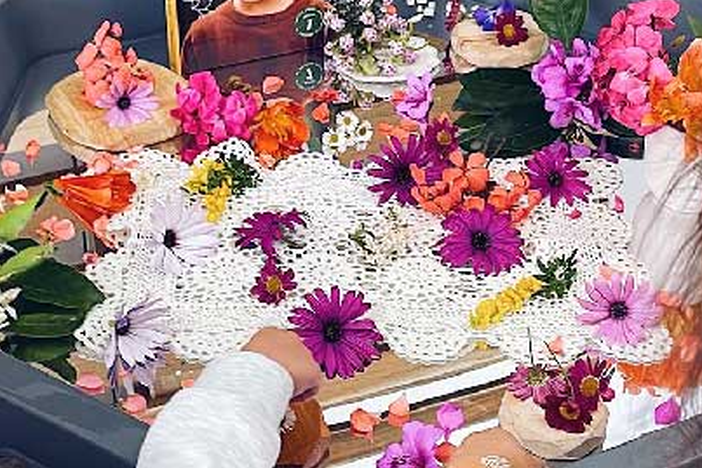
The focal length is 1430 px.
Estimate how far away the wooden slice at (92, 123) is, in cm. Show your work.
Endpoints: (45, 102), (180, 80)
True size ≈ 11.7 cm
Size in pixels = sqrt((180 - 45)^2 + (102 - 80)^2) = 137 px
Depth = focal length * true size / size in pixels = 1430 * 11.7 / 137 = 122.1 cm
